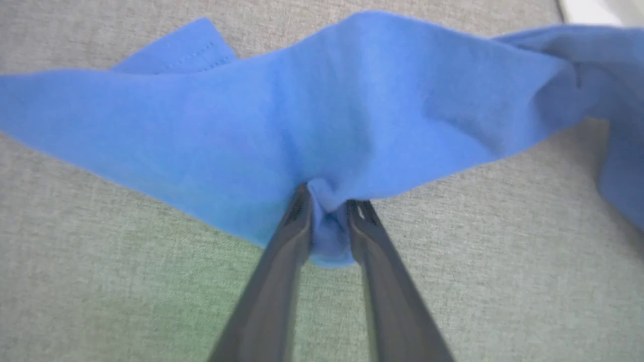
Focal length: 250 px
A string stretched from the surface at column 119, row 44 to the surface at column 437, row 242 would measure 0.178m.
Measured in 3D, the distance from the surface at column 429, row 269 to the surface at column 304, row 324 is 0.065m.
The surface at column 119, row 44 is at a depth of 0.112m.
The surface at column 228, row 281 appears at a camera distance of 0.109m.
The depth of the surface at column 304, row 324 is 0.112m.
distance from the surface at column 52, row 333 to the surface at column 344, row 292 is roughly 0.134m
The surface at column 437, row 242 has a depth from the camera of 0.119m.
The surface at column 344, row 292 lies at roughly 0.114m from the camera.
